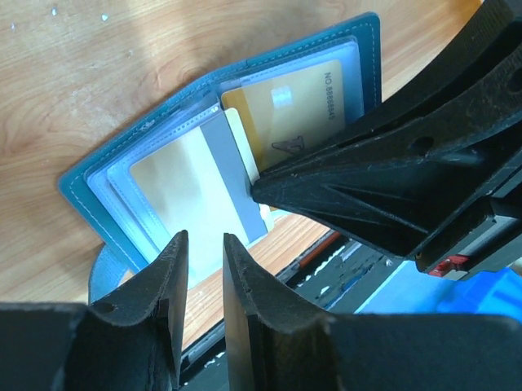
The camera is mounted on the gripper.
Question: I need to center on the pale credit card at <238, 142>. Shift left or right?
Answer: Should be right.

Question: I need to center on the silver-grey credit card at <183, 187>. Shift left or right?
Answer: Should be left.

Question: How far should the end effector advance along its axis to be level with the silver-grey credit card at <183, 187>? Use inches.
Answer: 1.0in or so.

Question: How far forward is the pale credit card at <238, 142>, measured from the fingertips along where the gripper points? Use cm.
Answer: Approx. 4.4cm.

